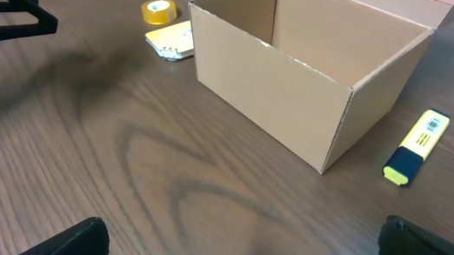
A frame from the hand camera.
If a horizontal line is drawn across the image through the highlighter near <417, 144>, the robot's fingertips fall below it.
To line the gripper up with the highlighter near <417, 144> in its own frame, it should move 169 mm to the right and 49 mm down.
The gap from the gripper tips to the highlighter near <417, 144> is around 246 mm.
